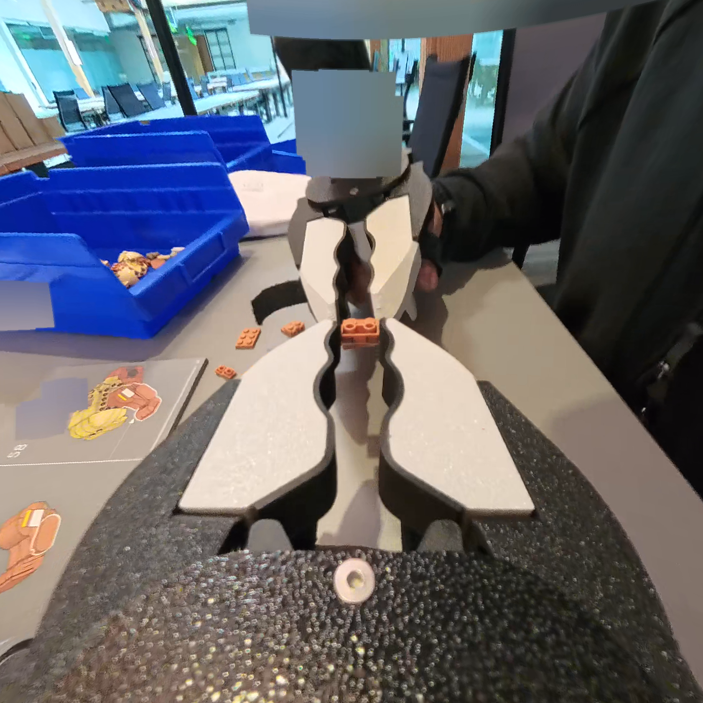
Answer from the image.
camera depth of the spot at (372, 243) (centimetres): 20
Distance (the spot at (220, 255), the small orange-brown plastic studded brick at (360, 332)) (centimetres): 30
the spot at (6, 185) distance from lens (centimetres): 42
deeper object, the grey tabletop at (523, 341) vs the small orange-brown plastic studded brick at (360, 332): grey tabletop
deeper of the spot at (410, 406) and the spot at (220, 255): spot at (220, 255)
